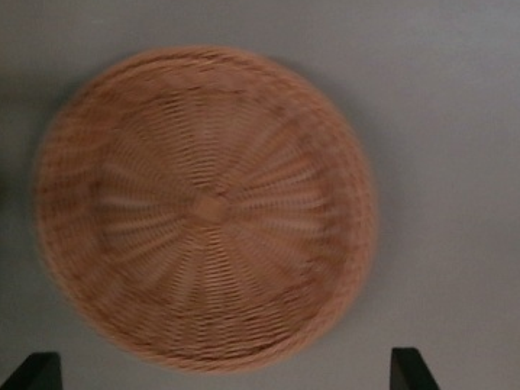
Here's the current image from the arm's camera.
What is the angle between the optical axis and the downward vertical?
About 18 degrees.
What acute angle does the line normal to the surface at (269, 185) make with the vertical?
About 1 degree.
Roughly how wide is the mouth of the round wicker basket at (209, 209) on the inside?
About 27.2 cm.
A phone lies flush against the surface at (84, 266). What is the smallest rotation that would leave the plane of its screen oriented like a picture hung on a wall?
About 33 degrees.
